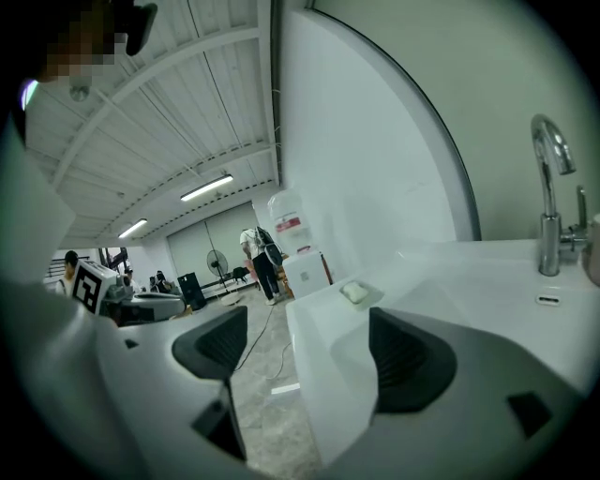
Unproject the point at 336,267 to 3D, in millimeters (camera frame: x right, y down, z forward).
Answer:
(405, 351, 1672)

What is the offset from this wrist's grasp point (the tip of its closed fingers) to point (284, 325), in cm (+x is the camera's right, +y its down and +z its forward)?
(-22.2, 103.9, 149.5)

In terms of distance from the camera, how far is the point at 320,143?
3.085 feet

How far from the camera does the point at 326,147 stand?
0.873 m

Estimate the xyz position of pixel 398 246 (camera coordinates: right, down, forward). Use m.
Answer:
(0.427, 0.032, 0.557)

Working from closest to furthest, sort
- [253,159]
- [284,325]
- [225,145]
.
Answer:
[284,325] < [225,145] < [253,159]

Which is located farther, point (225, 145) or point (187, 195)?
point (187, 195)

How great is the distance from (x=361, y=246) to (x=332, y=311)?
2.180ft

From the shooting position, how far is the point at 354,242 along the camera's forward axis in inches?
38.75

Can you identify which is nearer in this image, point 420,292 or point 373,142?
point 420,292

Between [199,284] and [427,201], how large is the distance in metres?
4.992

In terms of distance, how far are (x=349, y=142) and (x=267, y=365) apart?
1783 millimetres

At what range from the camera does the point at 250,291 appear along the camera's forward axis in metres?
3.559

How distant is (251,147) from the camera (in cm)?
233.0

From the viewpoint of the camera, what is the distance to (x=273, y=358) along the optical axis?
3.549ft

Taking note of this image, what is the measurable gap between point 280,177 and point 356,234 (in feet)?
11.714

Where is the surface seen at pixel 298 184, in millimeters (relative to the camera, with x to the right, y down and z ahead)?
(-65, -859, 2128)

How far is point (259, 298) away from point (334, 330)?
2.988 m

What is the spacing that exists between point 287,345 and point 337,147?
1.732 m

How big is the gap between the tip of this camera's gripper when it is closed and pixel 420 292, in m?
0.334

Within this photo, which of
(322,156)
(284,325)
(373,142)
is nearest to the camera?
(373,142)

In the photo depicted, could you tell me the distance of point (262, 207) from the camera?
13.031 ft

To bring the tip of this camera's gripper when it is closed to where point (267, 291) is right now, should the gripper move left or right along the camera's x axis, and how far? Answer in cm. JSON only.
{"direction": "left", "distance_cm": 62.7}

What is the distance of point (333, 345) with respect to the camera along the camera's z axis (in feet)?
0.723

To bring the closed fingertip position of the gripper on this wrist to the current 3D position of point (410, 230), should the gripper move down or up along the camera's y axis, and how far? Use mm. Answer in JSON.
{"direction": "up", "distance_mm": 87}

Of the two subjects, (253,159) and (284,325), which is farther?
(253,159)

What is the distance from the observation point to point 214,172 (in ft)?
8.656
